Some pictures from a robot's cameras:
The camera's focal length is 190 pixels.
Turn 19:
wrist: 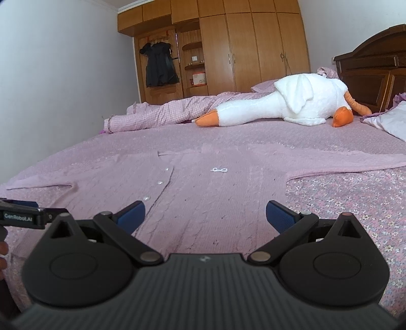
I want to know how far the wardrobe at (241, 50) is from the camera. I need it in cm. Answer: Roughly 247 centimeters from the viewpoint.
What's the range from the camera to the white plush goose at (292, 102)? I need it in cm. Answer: I'd estimate 80 centimeters.
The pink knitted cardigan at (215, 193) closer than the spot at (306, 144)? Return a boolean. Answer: true
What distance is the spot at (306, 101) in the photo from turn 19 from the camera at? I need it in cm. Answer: Around 79 centimeters.
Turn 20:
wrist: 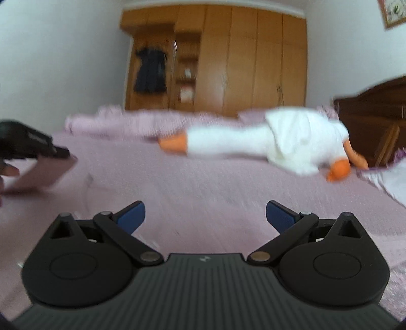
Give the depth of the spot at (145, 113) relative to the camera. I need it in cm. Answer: About 97 centimeters.
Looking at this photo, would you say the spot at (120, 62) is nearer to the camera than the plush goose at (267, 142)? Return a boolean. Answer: false
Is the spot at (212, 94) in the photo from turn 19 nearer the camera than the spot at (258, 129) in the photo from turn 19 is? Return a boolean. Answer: false
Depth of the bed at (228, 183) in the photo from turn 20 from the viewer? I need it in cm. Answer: Roughly 47 centimeters.
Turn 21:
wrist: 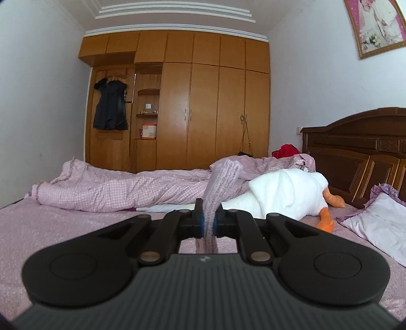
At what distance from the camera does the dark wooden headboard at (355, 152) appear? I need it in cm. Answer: 105 centimeters.
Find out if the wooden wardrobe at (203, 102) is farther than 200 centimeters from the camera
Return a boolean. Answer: true
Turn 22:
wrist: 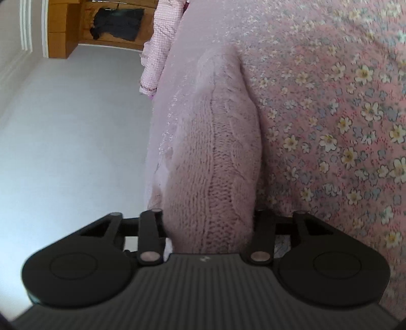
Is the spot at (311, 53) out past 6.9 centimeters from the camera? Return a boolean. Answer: true
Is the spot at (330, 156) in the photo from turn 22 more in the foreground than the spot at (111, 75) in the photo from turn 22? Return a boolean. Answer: true
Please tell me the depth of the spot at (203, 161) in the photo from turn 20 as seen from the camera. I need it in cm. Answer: Its depth is about 65 centimeters.
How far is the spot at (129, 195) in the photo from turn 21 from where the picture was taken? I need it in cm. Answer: Approximately 82 centimeters.
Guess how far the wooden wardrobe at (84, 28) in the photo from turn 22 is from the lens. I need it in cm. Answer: It's 230 centimeters away.
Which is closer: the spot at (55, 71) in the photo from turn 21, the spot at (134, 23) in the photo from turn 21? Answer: Going with the spot at (55, 71) in the photo from turn 21.
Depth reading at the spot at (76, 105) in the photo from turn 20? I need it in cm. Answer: It's about 212 centimeters away.
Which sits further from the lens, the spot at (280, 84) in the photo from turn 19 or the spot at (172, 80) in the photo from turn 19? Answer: It would be the spot at (172, 80) in the photo from turn 19.
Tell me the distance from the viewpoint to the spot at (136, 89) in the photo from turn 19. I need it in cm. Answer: About 340 centimeters.
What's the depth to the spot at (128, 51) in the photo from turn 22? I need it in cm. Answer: Around 302 centimeters.
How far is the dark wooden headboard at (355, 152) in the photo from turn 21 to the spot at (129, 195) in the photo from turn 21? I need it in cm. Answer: It's about 146 centimeters.
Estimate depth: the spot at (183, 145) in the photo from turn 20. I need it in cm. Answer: Looks like 68 centimeters.
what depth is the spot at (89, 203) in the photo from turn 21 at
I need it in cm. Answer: It's roughly 73 centimeters from the lens.
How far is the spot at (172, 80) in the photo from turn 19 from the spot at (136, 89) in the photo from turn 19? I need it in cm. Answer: Looks like 80 centimeters.
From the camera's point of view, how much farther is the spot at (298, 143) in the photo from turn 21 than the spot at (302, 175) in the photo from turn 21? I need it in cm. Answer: Close to 121 centimeters.
